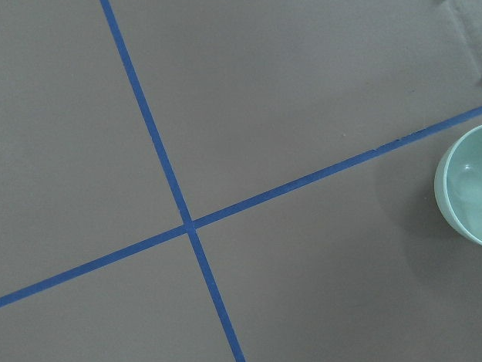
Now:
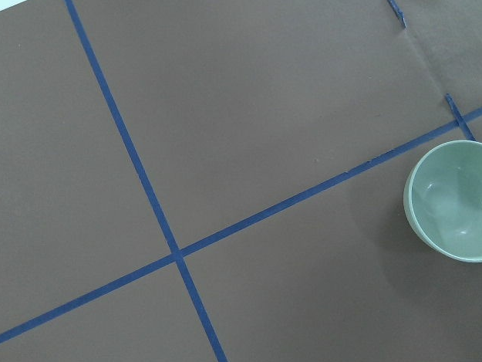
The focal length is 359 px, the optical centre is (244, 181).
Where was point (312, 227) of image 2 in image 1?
[335, 205]
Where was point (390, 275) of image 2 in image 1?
[412, 261]
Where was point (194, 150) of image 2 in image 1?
[213, 115]
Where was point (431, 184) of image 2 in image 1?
[465, 167]
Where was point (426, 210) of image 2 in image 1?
[455, 195]
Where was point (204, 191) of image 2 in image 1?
[222, 160]
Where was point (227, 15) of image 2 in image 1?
out of view
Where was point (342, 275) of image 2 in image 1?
[362, 257]
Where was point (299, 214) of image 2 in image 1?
[322, 191]
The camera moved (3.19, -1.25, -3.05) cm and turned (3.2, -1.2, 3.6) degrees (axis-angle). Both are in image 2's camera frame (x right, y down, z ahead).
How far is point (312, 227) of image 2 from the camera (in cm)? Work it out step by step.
Match in image 1: (335, 205)
Lens distortion: small
Without the rotation = (335, 205) rotated by (-3.2, 1.2, -3.6) degrees = (345, 219)
Parallax in x = 345 − 312 = 33 px
Pixels from centre = 345 − 244 = 101 px
Depth = (focal length × move right − pixels from centre × move ahead) ÷ parallax = (359 × 3.19 − 101 × (-3.05)) ÷ 33 = (1145.21 − (-308.05)) ÷ 33 = 1453.26 ÷ 33 = 44.0 cm
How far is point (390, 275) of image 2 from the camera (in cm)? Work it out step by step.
Match in image 1: (412, 261)
Lens distortion: small
Without the rotation = (412, 261) rotated by (-3.2, 1.2, -3.6) degrees = (429, 272)
Parallax in x = 429 − 390 = 39 px
Pixels from centre = 429 − 244 = 185 px
Depth = (focal length × move right − pixels from centre × move ahead) ÷ parallax = (359 × 3.19 − 185 × (-3.05)) ÷ 39 = (1145.21 − (-564.25)) ÷ 39 = 1709.46 ÷ 39 = 43.8 cm
